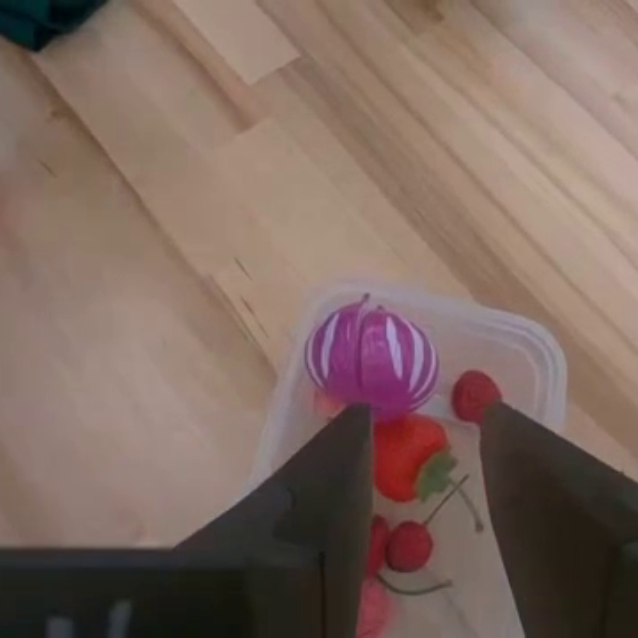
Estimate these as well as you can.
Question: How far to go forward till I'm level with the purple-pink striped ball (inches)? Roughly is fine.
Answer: 4 in.

